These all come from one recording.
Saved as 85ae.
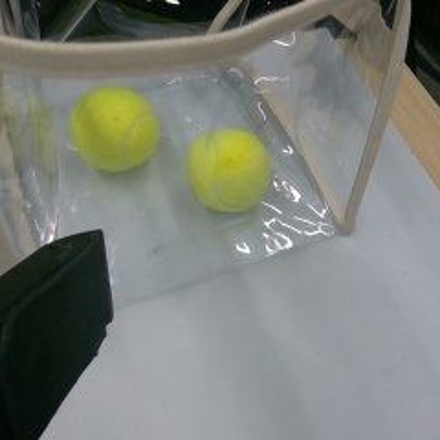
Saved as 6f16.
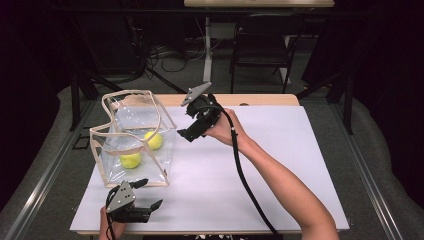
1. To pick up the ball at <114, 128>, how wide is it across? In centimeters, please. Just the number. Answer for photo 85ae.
6.6
